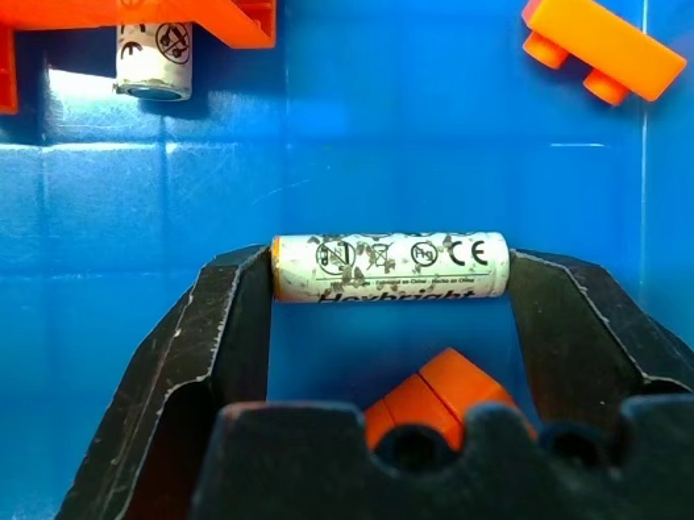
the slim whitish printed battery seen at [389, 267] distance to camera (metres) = 0.104
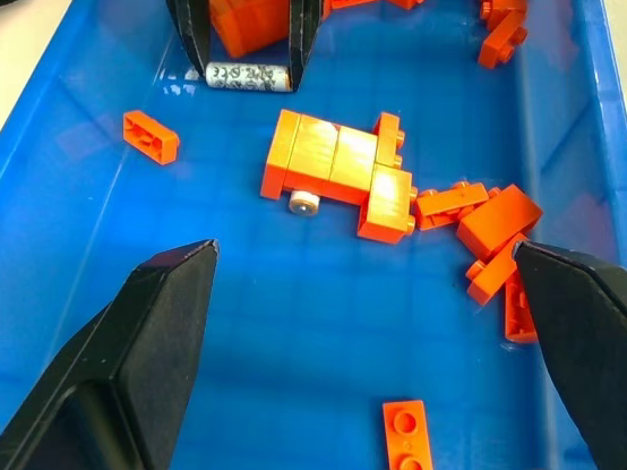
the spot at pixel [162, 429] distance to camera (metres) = 0.072
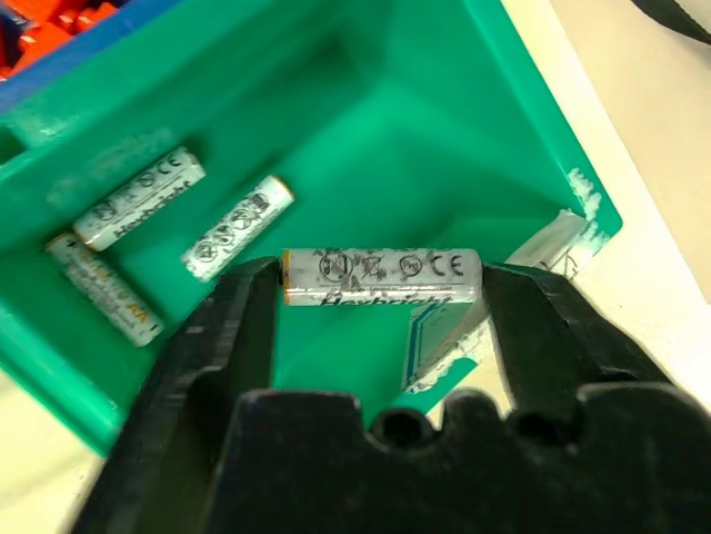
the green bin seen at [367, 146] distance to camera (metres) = 0.190
